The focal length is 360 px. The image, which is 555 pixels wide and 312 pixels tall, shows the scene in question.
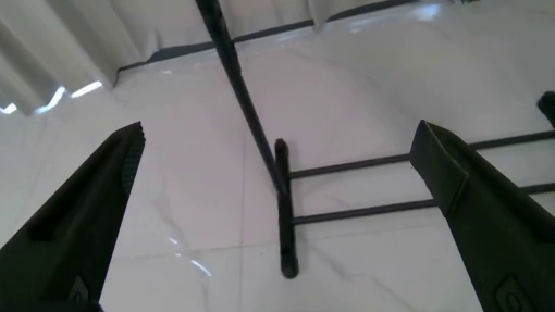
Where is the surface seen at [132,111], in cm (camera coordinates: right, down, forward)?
(-56.1, -17.2, 131.7)

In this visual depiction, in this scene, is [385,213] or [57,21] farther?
[57,21]

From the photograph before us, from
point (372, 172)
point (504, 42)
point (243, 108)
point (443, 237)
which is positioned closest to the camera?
point (243, 108)

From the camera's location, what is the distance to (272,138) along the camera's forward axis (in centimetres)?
110.7

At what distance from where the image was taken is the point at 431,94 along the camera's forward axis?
3.572ft

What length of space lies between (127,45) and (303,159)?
0.921 m

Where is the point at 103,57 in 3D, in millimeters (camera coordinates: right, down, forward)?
(-718, -409, 1392)

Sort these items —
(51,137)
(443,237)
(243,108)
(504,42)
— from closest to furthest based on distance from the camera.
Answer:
(243,108) → (443,237) → (504,42) → (51,137)

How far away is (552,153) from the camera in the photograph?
90.6 centimetres

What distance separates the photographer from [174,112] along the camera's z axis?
49.86 inches

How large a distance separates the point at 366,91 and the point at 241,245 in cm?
62.0

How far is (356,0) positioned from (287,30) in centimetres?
28.1

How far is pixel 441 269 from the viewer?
2.618 ft

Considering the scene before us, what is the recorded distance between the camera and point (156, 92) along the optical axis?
53.32 inches

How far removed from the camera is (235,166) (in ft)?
3.509

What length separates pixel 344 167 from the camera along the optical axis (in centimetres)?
99.0

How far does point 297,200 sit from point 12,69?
1226 mm

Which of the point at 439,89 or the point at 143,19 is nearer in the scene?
the point at 439,89

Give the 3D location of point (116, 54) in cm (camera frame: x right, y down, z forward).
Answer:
(-68.3, -43.0, 143.5)

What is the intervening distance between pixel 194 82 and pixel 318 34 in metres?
0.514

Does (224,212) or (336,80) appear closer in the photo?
(224,212)

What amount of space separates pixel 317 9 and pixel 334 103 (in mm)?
421

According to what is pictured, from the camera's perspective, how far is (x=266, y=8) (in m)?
1.350
